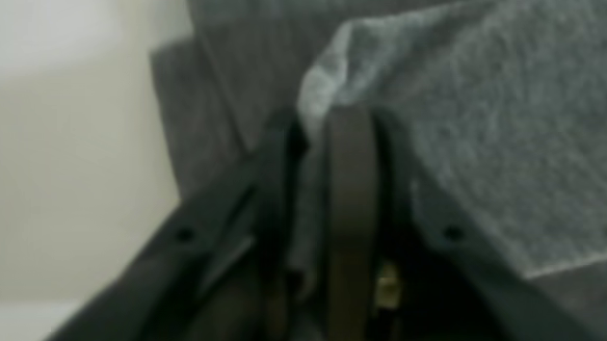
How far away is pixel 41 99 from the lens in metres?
0.156

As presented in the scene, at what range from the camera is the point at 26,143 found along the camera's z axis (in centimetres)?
15.9

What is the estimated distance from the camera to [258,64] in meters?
0.156

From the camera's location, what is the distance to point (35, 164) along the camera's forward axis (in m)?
0.162

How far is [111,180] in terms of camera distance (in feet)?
0.549

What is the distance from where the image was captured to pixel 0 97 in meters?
0.154

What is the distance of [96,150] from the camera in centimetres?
16.3

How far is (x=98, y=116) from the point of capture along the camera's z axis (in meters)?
0.160
